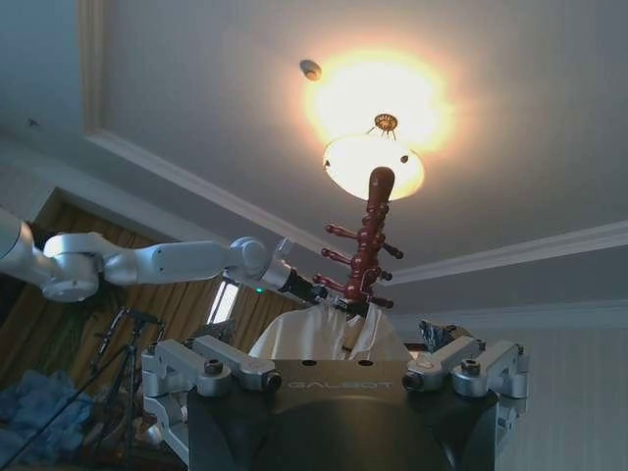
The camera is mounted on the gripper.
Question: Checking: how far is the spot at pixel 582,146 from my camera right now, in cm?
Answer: 205.8

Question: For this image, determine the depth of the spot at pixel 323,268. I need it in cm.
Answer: 464.2

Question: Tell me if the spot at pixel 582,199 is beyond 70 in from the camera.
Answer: yes

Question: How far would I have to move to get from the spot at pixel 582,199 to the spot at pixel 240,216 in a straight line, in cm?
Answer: 289.1

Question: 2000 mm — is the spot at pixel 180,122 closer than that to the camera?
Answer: no

